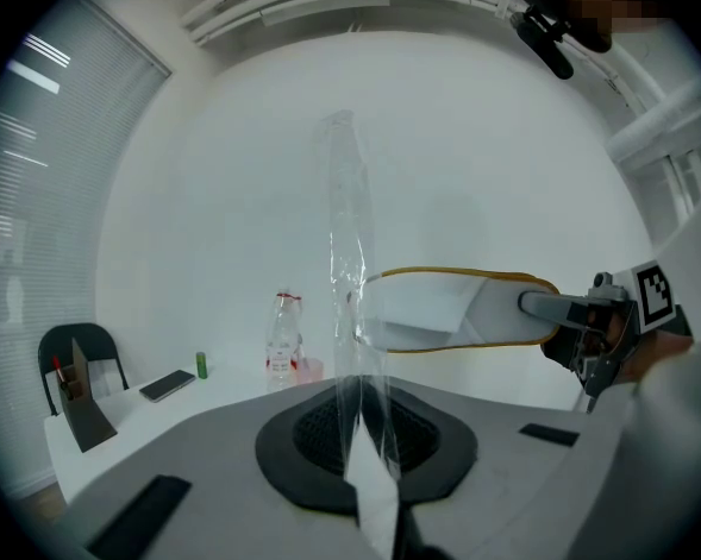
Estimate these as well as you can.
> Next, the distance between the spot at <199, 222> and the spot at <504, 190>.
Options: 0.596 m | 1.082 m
1.082 m
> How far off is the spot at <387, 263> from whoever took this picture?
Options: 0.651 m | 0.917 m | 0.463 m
0.463 m
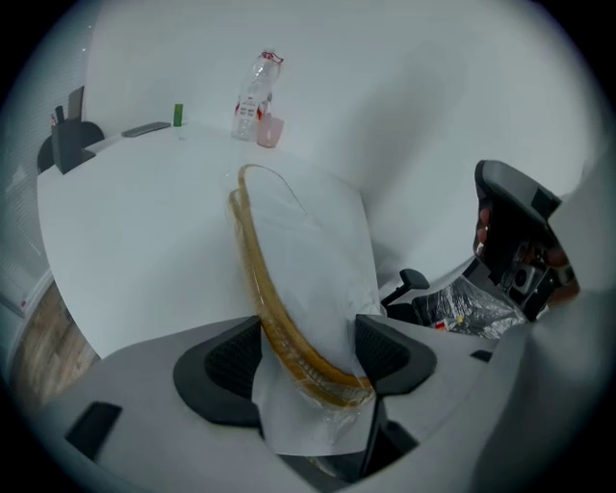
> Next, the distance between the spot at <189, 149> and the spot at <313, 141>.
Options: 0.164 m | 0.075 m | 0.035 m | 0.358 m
0.358 m
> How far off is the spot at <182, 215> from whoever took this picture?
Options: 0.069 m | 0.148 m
0.148 m
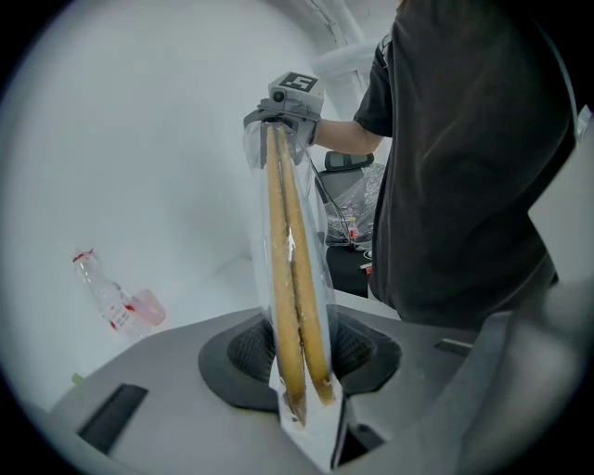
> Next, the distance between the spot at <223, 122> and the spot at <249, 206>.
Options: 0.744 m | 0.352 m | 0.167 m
0.352 m
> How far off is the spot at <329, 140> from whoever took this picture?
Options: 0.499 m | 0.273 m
0.273 m
